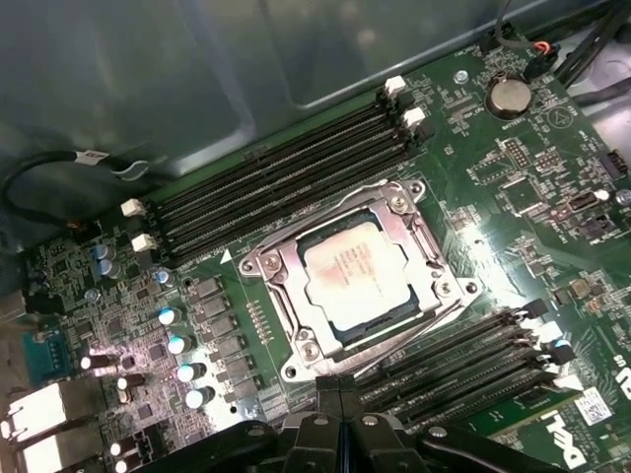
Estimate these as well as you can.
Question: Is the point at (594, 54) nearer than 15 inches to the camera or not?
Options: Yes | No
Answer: Yes

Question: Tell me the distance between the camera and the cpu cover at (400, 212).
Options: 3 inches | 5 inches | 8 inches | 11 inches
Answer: 8 inches

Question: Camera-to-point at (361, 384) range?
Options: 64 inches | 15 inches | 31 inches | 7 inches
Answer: 7 inches

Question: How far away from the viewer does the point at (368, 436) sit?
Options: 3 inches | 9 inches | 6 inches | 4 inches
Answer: 4 inches

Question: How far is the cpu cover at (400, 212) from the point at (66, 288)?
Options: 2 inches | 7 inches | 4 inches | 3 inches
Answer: 7 inches

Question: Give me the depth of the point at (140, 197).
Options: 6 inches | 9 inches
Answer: 9 inches

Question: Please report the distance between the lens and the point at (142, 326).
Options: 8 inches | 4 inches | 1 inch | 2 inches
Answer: 8 inches

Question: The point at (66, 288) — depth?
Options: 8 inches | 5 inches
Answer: 8 inches

